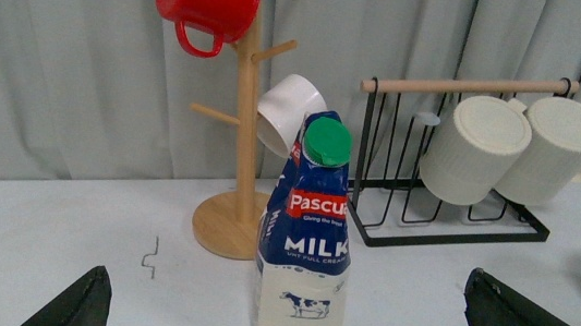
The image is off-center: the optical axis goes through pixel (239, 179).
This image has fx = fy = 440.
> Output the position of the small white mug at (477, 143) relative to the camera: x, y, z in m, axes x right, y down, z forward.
(0.228, -0.035, 0.414)
